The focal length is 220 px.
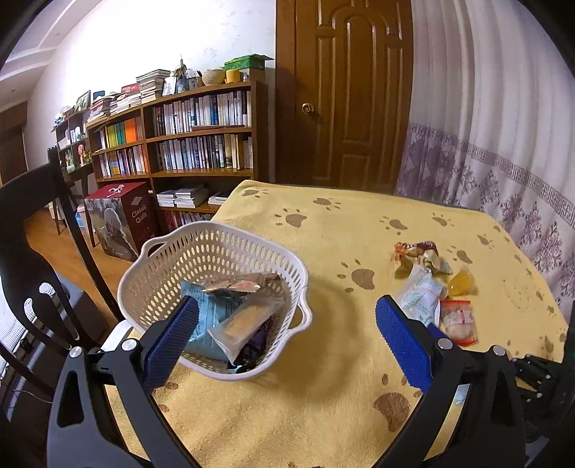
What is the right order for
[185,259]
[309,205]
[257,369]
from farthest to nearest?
[309,205] > [185,259] > [257,369]

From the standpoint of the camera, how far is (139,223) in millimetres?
1325

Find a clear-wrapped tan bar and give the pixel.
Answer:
[248, 320]

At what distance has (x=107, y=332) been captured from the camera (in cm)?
86.3

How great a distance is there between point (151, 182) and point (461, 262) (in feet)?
5.718

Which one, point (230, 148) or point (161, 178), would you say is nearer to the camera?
point (230, 148)

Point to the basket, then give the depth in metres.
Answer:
[216,252], 0.277 metres

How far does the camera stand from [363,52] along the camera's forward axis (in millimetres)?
914

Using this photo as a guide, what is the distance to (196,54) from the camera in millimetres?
1044

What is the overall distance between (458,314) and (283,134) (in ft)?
4.385

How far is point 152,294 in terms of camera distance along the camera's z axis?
20.4 centimetres

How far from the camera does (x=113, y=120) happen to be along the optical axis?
1.207 meters

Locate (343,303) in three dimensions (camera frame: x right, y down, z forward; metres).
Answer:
(0.076, 0.089, 0.274)

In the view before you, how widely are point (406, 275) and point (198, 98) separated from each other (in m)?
1.379

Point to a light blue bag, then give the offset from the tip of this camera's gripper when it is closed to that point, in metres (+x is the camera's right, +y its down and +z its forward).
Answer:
[212,317], offset (-0.069, 0.043, 0.061)

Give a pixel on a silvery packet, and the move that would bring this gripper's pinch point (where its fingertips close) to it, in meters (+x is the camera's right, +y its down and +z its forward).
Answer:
[237,283], offset (-0.047, 0.012, 0.079)

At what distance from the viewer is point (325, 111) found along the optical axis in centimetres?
117.4

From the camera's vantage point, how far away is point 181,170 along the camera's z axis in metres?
1.341

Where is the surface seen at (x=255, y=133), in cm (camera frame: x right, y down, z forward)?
(-15.9, -53.6, 107.4)

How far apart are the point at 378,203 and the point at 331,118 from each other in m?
0.929

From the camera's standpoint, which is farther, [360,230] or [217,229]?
[360,230]
